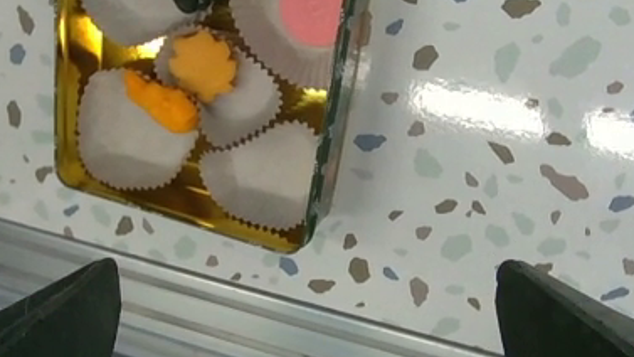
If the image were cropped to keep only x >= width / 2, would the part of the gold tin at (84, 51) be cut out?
Yes.
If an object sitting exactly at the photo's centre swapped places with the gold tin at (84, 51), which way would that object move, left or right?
Left.
